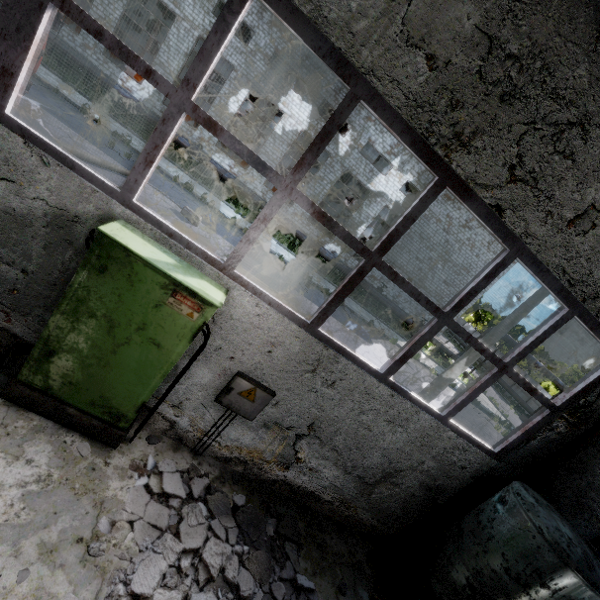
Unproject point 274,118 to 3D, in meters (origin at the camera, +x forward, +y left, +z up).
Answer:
(38.76, 3.09, 22.26)

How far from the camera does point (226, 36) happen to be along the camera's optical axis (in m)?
2.88

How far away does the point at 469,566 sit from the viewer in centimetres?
434

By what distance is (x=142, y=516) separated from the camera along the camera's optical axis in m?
3.68

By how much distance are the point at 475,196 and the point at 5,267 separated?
211 inches

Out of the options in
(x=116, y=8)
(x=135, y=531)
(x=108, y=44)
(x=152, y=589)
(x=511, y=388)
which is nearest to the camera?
(x=108, y=44)

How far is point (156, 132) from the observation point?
10.4 feet

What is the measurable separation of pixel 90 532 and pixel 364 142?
2686cm

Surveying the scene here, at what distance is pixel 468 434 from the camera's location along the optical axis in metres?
4.99

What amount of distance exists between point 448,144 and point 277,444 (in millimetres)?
4525

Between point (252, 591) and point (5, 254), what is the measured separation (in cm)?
481

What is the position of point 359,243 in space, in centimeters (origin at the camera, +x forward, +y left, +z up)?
(370, -70, 67)

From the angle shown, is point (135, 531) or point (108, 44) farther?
point (135, 531)

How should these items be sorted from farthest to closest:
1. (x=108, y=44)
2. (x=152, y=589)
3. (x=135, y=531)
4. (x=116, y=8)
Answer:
(x=116, y=8) > (x=135, y=531) > (x=152, y=589) > (x=108, y=44)

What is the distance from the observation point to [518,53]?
300 cm

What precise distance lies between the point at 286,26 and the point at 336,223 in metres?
1.86

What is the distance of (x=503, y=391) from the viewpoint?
41.0m

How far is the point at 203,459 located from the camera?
15.7 feet

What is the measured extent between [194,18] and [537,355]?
52.7 meters

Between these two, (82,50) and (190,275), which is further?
(82,50)

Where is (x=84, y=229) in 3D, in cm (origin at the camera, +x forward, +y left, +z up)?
(346, 234, 77)

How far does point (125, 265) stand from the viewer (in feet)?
10.4

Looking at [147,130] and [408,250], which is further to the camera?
[408,250]
